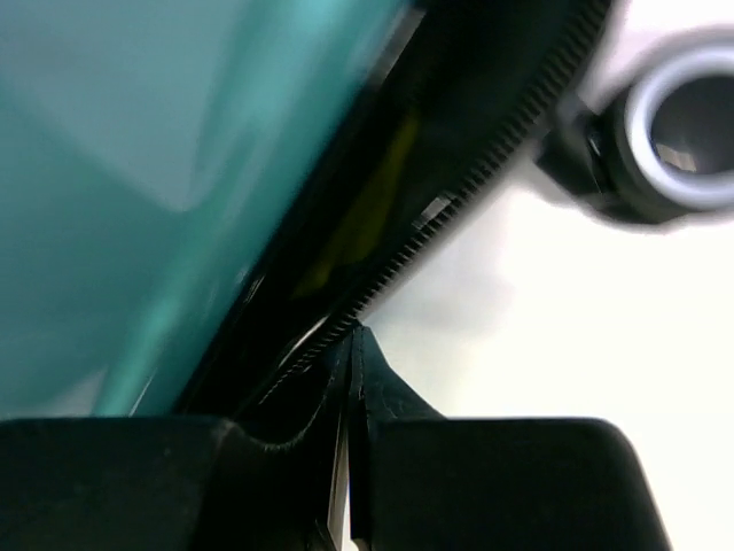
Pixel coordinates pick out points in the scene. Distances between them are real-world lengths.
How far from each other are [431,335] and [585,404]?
7.2 cm

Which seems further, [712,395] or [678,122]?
[712,395]

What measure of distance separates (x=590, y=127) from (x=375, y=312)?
0.114 metres

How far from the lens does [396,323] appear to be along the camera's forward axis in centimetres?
20.9

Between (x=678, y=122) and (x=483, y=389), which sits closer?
(x=678, y=122)

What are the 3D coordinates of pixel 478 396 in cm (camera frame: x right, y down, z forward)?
(5.0, 5.3, 20.5)

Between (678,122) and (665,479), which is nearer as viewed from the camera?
(678,122)

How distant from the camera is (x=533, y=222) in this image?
187 mm

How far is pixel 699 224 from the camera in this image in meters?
0.171

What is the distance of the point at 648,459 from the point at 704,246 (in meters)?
0.092

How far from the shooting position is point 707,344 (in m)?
0.178

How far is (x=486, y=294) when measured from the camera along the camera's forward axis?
0.197 metres

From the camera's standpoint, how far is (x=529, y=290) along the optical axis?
19.2 cm

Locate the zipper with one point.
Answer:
[442,223]

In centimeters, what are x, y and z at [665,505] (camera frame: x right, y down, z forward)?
(12.7, 9.7, 19.2)

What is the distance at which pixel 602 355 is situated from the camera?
0.618 ft

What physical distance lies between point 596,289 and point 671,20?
10.2 centimetres

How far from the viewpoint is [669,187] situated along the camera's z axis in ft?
0.442
